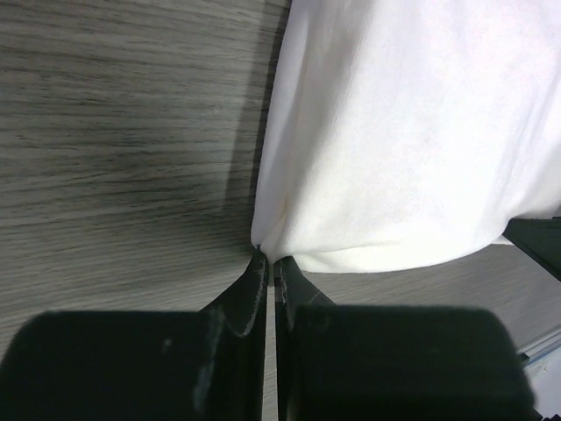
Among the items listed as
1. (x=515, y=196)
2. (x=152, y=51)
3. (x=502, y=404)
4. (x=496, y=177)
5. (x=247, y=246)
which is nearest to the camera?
(x=502, y=404)

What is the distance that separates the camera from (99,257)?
117 millimetres

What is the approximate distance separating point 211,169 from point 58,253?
0.185ft

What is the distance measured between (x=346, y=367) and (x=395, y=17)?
0.117 meters

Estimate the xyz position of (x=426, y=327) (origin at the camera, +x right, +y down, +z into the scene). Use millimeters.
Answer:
(14, 11, 33)

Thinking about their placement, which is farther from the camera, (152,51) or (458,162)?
(458,162)

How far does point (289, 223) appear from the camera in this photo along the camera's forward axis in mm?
131

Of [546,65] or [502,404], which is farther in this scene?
[546,65]

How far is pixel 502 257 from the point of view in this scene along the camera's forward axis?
29.1 cm

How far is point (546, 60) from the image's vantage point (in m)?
0.163

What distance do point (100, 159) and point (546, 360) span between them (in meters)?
0.814

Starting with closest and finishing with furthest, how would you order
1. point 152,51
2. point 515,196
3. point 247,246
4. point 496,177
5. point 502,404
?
point 502,404 → point 152,51 → point 247,246 → point 496,177 → point 515,196

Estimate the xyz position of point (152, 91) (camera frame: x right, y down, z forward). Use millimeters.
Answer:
(-38, -35, 100)

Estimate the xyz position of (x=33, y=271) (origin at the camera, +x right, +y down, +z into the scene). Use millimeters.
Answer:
(-79, 19, 108)

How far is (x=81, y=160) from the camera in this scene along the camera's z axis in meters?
0.100

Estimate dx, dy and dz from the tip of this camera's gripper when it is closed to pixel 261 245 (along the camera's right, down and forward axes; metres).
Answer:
(-0.005, -0.005, -0.011)

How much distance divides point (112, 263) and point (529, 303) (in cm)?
45.1

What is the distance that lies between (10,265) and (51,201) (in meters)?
0.025

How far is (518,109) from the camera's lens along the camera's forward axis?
169 millimetres

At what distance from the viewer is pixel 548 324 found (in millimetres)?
500

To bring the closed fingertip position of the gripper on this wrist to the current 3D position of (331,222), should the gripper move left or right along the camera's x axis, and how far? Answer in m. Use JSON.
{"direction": "right", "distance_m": 0.023}

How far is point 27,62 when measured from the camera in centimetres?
8.4

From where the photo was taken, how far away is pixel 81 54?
0.088 metres

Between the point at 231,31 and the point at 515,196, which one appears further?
the point at 515,196

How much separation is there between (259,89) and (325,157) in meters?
0.033

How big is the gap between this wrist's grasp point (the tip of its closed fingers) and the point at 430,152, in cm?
8.3

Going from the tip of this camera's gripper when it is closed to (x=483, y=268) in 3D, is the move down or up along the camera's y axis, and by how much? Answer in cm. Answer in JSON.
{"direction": "down", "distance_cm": 2.8}
